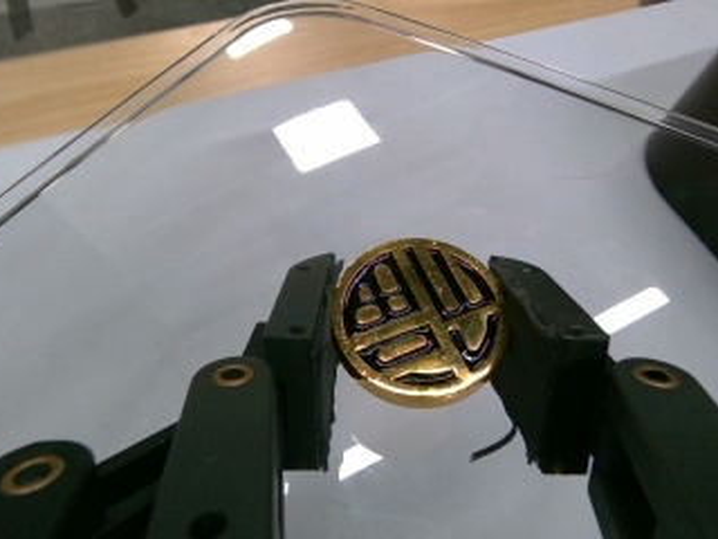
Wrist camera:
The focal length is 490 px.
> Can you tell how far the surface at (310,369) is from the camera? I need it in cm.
Maybe 7.4 cm.
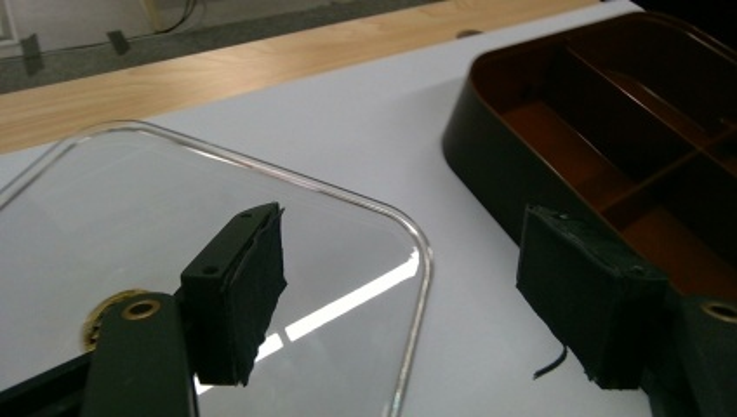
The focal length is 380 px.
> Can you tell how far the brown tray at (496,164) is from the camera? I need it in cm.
Maybe 23.9 cm.
